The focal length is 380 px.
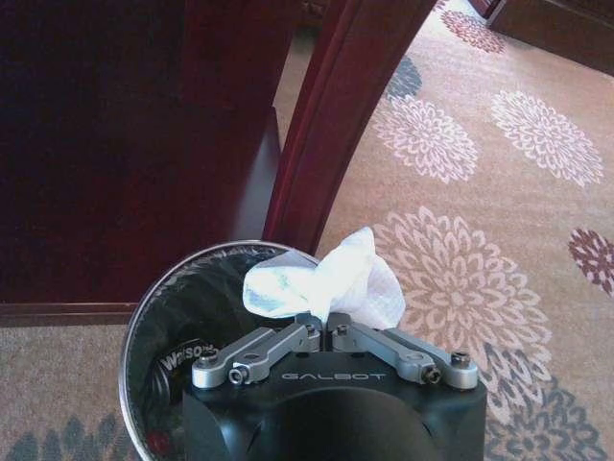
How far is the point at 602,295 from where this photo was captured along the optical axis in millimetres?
895

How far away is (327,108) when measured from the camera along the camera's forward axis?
1.144 feet

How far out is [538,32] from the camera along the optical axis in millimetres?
1663

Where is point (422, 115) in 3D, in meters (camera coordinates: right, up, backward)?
(0.354, 0.341, -1.098)

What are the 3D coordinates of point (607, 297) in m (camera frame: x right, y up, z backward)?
(0.738, -0.158, -0.895)

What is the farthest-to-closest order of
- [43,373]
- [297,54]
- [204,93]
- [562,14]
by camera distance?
[562,14], [297,54], [204,93], [43,373]

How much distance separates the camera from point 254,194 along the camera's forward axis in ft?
2.180

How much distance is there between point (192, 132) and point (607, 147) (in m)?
1.484

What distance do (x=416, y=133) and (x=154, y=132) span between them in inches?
27.38

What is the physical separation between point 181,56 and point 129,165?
0.709 feet

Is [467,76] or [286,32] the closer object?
[286,32]

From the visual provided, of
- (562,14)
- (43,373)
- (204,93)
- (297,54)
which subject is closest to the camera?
(43,373)

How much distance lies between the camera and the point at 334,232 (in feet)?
2.479

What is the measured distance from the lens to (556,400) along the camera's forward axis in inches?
27.34

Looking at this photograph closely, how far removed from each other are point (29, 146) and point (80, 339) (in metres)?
0.316

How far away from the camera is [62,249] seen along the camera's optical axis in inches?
20.32

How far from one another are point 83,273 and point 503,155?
1.118 metres

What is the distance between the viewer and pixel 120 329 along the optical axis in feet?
1.798

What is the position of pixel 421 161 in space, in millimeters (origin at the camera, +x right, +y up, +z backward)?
(311, 182, -972)

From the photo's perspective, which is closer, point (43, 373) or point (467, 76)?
point (43, 373)

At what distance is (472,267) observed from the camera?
0.819 metres

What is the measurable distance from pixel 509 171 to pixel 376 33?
95.0 centimetres

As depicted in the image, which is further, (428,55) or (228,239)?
(428,55)
